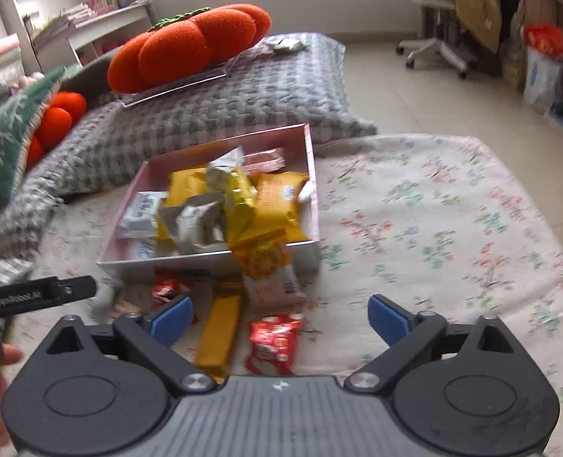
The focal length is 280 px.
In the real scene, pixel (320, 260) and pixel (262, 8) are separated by 2125 mm, point to point.
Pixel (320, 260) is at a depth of 280 mm.
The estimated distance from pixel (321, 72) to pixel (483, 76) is 1537 mm.
